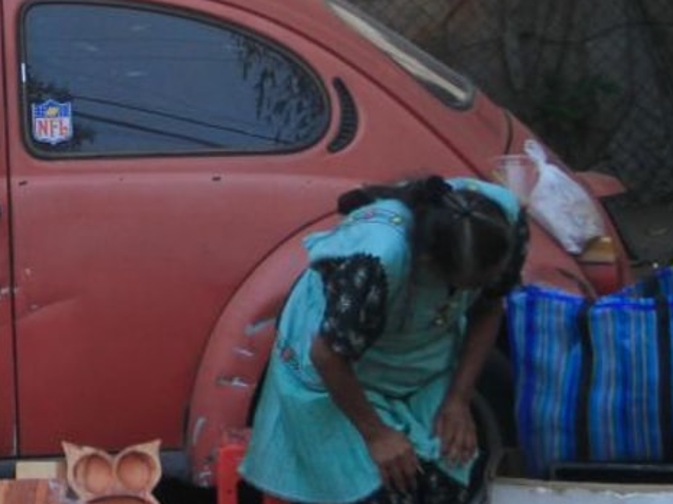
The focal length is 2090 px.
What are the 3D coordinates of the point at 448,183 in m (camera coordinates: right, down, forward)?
(0.28, -0.17, 5.30)

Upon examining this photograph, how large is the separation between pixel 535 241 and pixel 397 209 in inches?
35.7

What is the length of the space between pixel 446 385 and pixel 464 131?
97 cm

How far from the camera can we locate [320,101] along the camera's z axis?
5982 millimetres

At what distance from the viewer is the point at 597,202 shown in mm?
6338

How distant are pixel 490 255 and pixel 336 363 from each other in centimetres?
46

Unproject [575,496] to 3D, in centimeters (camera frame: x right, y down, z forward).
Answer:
(62, 64, 549)

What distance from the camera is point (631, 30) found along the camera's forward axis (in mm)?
10368

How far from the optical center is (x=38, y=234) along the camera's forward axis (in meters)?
5.81

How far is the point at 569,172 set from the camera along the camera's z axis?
6.32m

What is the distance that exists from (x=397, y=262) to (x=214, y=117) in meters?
1.13

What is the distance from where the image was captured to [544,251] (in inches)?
235

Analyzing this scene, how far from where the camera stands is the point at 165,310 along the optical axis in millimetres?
5823

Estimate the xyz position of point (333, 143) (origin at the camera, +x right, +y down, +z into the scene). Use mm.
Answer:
(-8, -310, 5946)

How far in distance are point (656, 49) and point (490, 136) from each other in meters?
4.35

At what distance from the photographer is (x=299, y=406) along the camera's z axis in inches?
212

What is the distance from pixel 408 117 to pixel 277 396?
101 centimetres

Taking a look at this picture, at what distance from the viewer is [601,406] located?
18.5 feet
